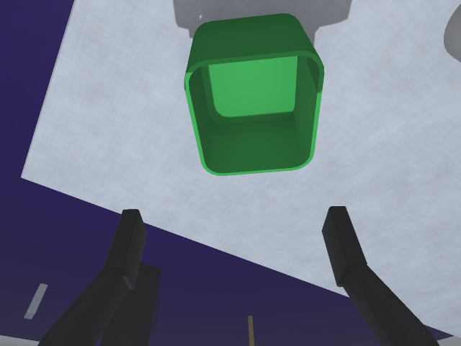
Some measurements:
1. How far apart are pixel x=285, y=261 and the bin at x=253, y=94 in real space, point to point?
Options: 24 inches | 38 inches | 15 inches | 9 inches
15 inches
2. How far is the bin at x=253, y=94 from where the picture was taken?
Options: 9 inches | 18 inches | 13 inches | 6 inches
13 inches
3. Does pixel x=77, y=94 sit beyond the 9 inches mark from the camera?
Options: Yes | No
Yes
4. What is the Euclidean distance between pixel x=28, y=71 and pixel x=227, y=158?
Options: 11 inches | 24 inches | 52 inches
52 inches
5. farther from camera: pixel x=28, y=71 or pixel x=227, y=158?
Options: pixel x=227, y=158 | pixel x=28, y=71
pixel x=28, y=71
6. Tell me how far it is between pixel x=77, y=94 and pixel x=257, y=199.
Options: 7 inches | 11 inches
11 inches
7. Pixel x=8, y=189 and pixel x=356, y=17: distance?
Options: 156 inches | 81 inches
81 inches
